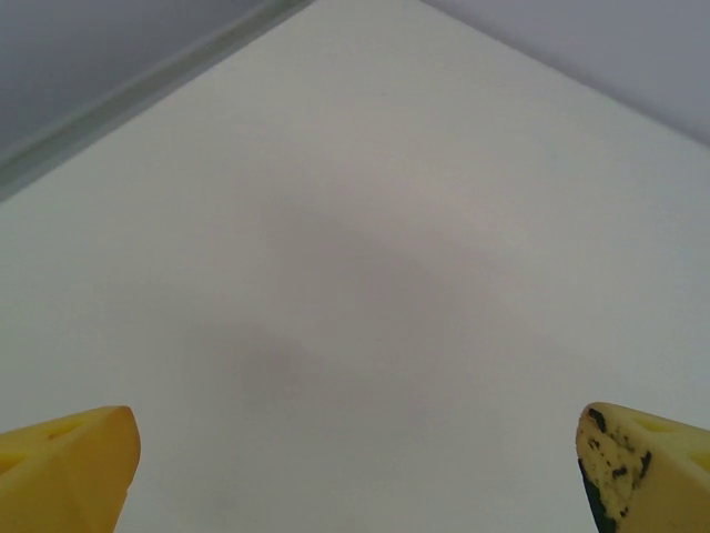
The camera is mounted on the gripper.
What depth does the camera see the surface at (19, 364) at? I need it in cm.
18.9 centimeters
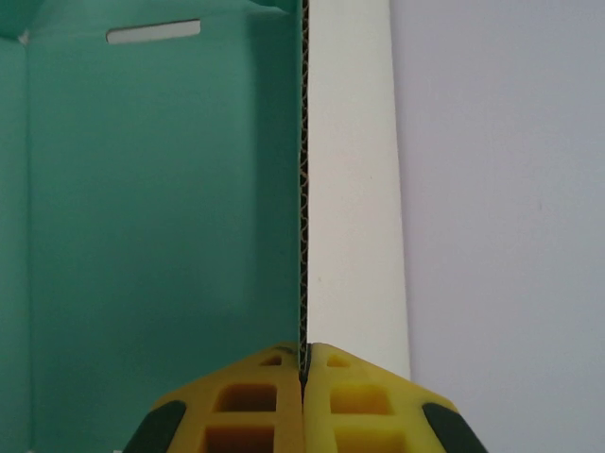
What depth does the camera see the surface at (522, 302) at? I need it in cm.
48.2 centimeters
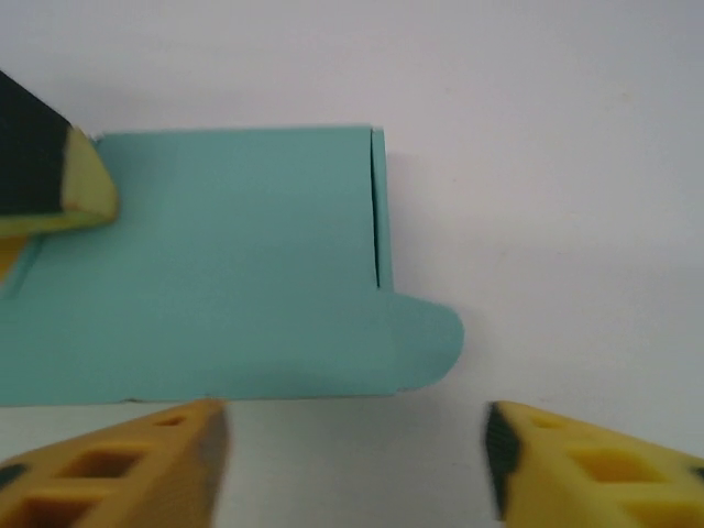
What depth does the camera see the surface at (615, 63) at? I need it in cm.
33.6 centimeters
